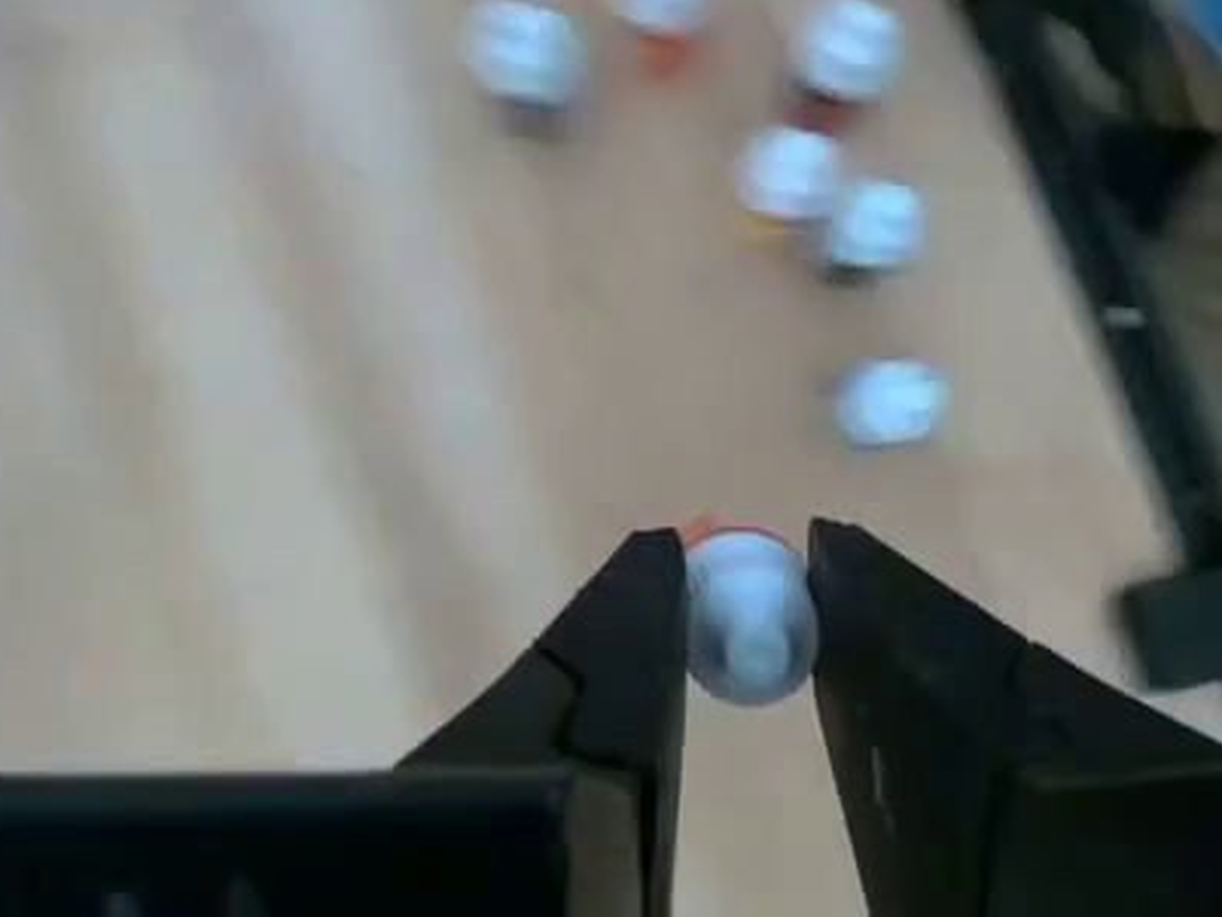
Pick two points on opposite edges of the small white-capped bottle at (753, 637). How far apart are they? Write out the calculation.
True size: about 1.7 cm
Edges: (750, 530), (755, 704)
Size in pixels = sqrt((755 - 750)^2 + (704 - 530)^2) = 174 px
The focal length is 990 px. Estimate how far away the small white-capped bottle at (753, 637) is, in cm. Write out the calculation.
Distance from the camera = focal length * true size / size in pixels = 990 * 1.7 / 174 = 9.7 cm
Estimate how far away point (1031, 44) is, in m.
0.251
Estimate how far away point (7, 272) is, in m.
0.241
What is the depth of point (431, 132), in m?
0.246
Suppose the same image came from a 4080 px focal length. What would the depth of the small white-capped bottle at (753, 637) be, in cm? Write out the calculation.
Distance from the camera = focal length * true size / size in pixels = 4080 * 1.7 / 174 = 39.9 cm
